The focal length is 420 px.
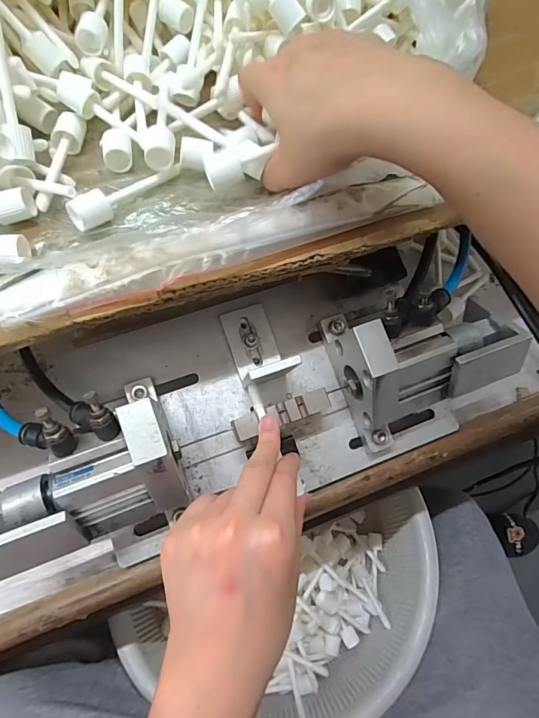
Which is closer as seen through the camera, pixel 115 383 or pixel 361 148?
pixel 361 148

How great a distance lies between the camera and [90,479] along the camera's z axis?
0.243 meters

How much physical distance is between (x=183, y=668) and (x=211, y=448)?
5.51 inches

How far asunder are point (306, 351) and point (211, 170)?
0.152m

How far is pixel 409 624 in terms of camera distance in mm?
458

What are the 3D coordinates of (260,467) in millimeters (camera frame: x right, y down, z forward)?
(-5, 63, 247)

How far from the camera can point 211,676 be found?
19.8 centimetres

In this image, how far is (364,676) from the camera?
0.445 meters

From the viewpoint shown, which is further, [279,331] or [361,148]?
[279,331]

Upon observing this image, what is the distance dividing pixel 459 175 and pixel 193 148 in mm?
168

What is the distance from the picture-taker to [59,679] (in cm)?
35.4

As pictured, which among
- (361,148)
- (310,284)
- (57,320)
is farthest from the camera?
(310,284)

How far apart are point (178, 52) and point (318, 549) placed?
20.39 inches

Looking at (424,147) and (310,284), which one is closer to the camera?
(424,147)

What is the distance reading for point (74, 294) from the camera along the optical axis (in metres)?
0.228

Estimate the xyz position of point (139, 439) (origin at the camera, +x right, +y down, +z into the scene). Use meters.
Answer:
(-0.076, 0.047, 0.246)

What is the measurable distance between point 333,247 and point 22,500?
24.3cm

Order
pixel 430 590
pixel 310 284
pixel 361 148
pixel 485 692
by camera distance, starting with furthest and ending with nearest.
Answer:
pixel 430 590 > pixel 485 692 > pixel 310 284 > pixel 361 148

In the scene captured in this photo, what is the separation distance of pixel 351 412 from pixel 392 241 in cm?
13.6

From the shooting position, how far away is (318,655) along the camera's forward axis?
0.489m

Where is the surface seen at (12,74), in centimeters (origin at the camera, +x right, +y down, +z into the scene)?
(-16.1, -17.8, 26.5)

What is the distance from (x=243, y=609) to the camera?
0.200 metres

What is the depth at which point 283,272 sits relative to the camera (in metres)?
0.258
